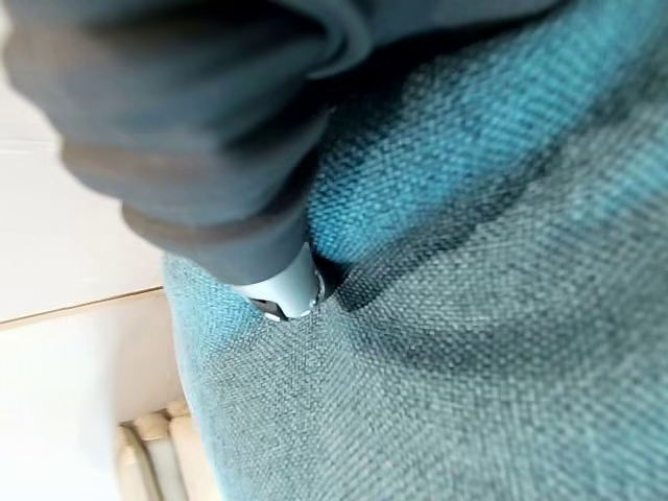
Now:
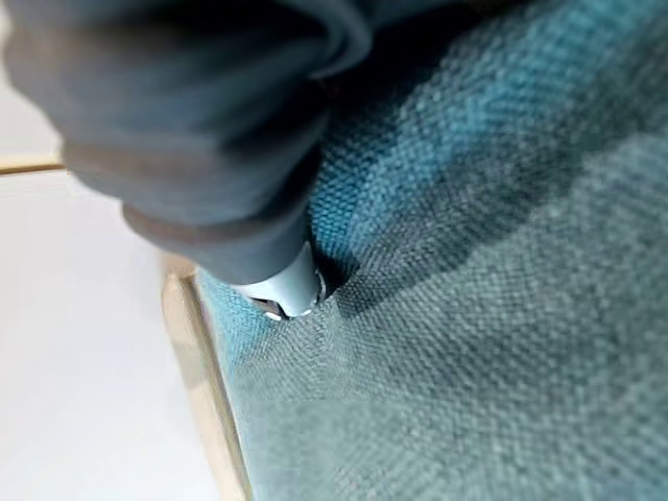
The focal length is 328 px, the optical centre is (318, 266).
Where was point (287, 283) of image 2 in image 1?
moved
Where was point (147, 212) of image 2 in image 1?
on the gripper
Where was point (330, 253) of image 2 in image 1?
moved
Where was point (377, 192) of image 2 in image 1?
moved
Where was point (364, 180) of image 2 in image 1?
moved
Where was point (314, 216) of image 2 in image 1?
moved
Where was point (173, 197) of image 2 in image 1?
on the gripper
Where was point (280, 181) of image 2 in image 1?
on the gripper
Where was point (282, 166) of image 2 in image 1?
on the gripper
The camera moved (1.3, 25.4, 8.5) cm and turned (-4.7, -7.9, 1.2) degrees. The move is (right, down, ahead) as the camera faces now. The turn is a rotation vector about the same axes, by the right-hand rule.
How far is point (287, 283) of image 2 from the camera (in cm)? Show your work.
Same point in image 1: it moved, so can't triangulate
Depth by eye: about 9.3 cm
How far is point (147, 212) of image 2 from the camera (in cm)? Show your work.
Same point in image 1: it moves with the camera, so can't triangulate
Depth by eye: about 6.1 cm
